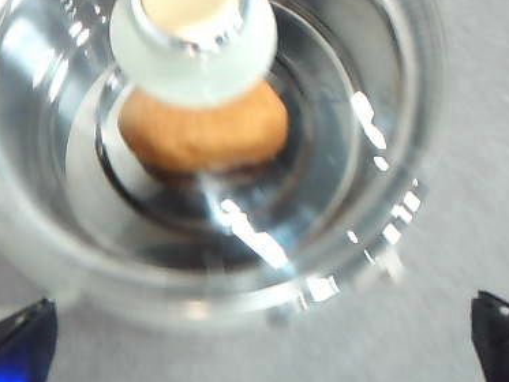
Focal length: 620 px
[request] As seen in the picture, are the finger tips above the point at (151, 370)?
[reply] yes
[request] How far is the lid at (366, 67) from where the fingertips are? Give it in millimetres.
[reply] 254 millimetres
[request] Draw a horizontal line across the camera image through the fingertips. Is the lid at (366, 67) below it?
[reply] no
